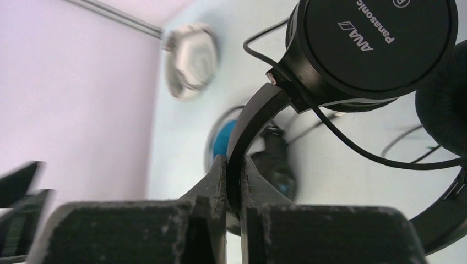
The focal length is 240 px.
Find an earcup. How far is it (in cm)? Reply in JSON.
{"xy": [441, 97], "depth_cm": 12.6}
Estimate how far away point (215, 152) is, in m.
0.467
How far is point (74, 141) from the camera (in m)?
0.715
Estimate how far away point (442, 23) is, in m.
0.094
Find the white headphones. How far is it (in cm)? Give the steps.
Pixel: (190, 47)
Opposite edges: (187, 25), (194, 97)
Apparent size = √((194 - 187)² + (97 - 25)²) = 72 px
True size ≈ 16.3 cm
Distance from the camera = focal length · true size / apparent size = 240 · 16.3 / 72 = 54.3 cm
